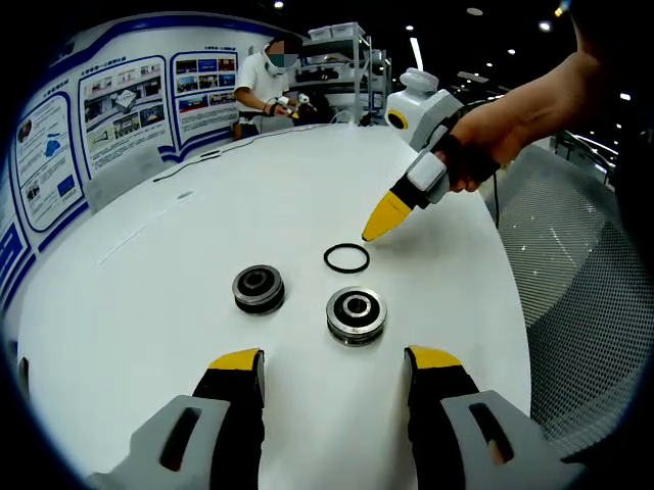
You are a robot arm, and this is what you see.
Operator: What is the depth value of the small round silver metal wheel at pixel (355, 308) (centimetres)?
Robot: roughly 14.2 cm
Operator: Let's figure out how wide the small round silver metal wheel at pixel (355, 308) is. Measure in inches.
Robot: roughly 1.5 in
